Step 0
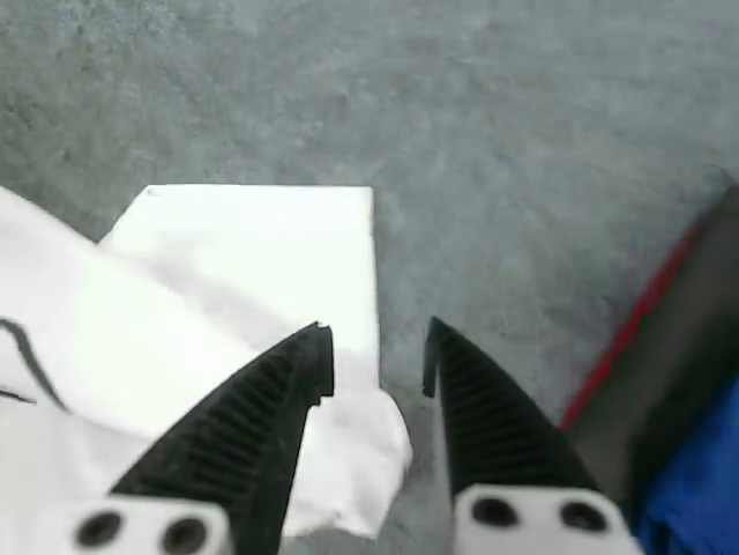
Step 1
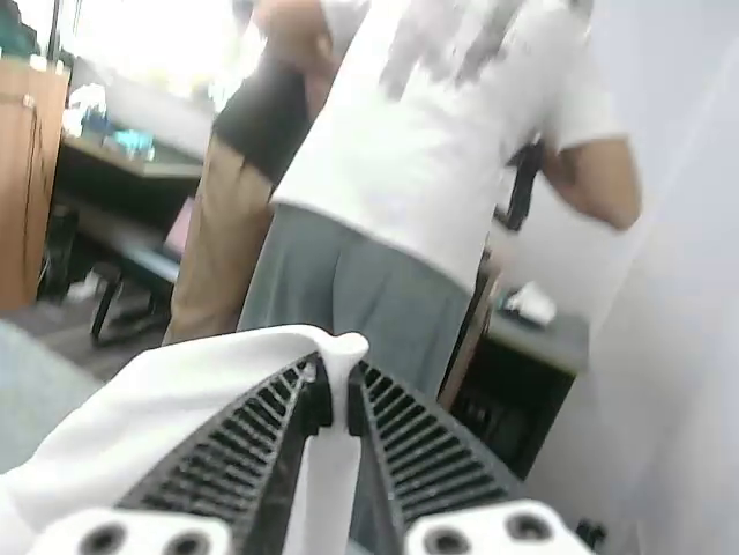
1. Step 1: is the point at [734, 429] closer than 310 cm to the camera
Yes.
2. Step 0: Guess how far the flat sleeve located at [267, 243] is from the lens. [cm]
21.4 cm.
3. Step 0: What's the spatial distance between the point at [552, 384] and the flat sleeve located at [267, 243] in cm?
13.8 cm.
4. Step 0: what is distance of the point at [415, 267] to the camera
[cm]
21.9 cm.
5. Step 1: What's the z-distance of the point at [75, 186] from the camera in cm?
203.7 cm.
